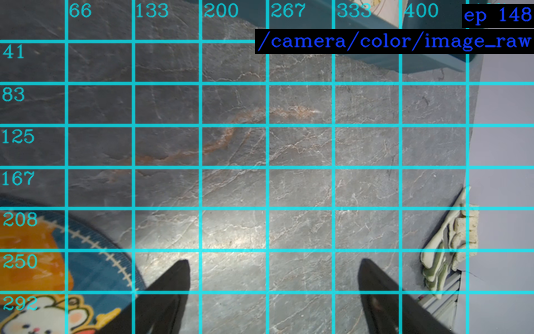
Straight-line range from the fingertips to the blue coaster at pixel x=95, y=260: 4 inches.
